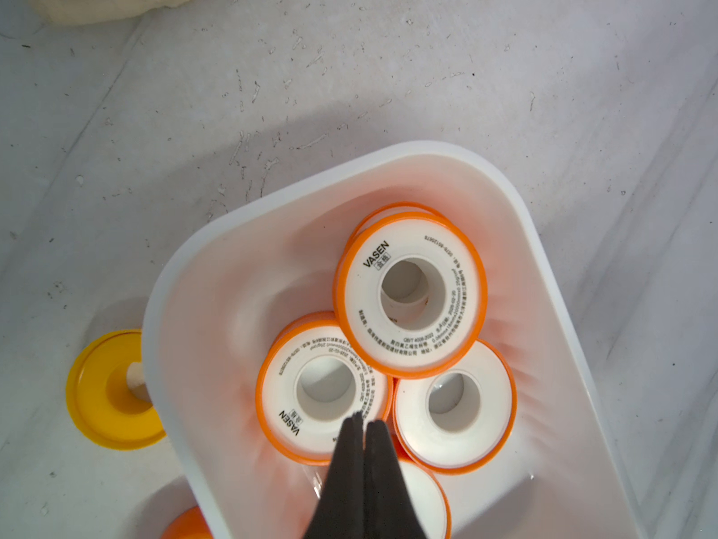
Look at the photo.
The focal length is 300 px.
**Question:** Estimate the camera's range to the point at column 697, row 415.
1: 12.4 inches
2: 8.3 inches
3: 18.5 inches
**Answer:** 2

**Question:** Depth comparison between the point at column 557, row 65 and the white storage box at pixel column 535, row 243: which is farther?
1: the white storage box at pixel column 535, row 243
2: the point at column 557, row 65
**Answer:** 2

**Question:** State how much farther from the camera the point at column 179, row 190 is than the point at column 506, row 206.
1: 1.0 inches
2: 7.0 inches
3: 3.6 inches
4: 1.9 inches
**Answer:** 4

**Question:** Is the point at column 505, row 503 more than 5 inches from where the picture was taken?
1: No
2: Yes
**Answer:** 2

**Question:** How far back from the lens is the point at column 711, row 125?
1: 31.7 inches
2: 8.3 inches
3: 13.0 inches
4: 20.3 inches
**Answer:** 2

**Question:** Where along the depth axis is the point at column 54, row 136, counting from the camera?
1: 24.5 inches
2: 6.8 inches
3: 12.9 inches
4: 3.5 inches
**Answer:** 2

